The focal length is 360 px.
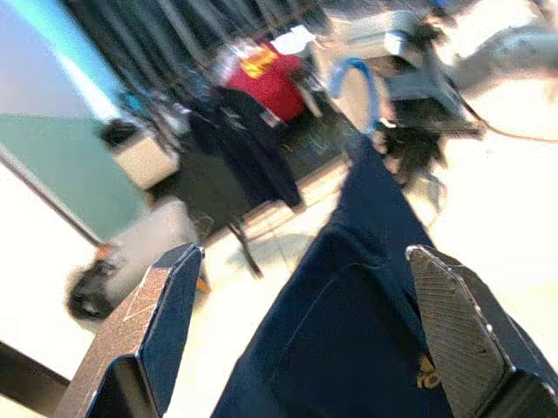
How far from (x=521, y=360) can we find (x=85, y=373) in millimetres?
81

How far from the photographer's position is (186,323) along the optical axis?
9.5cm

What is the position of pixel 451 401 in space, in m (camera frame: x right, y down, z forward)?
(0.041, 0.046, 0.083)

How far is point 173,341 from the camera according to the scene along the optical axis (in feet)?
0.27

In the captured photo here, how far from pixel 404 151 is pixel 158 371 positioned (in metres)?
0.31

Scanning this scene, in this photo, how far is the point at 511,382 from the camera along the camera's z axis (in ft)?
0.21

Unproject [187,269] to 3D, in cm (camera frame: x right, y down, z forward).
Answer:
(-2.5, 1.7, 9.6)

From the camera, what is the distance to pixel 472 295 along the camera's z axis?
78 millimetres

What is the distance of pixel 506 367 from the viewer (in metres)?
0.06

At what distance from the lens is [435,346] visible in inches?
3.62

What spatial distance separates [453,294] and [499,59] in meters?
0.38

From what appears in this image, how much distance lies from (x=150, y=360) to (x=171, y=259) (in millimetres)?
29

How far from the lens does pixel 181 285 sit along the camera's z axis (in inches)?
3.51

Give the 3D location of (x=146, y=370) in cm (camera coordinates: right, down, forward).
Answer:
(-2.6, 3.2, 6.9)

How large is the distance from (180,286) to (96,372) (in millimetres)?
28

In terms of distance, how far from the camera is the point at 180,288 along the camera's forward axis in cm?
8.9

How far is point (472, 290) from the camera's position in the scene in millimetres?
80
